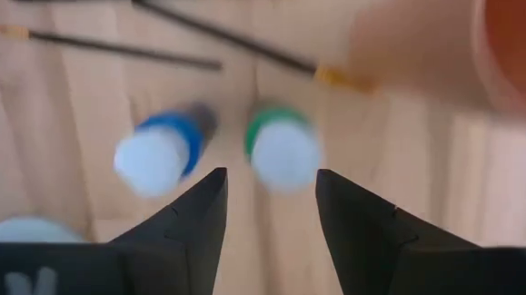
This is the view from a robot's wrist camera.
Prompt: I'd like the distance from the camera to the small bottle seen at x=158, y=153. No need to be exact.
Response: 12cm

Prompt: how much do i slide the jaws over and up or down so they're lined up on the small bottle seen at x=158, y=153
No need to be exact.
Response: left 5cm, up 1cm

